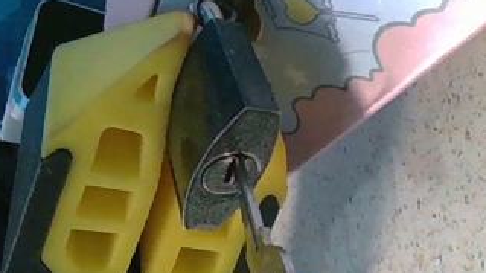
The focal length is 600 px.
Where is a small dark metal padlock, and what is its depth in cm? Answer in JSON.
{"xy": [226, 115], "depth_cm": 10.4}
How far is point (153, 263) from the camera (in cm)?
13.5
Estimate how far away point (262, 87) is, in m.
0.107
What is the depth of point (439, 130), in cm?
25.2
